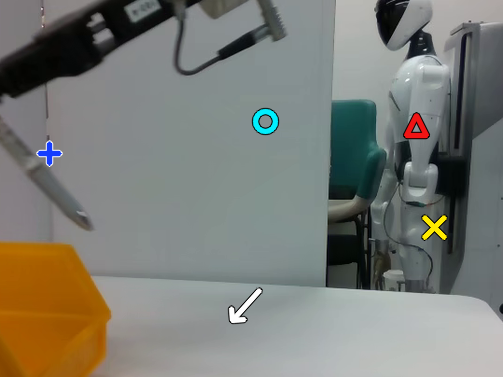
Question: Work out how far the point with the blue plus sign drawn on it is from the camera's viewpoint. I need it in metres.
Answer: 0.81 m

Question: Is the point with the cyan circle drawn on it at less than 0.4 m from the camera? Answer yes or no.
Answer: no

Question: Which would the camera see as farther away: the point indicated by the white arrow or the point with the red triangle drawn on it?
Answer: the point with the red triangle drawn on it

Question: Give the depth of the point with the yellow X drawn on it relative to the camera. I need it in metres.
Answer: 2.04 m

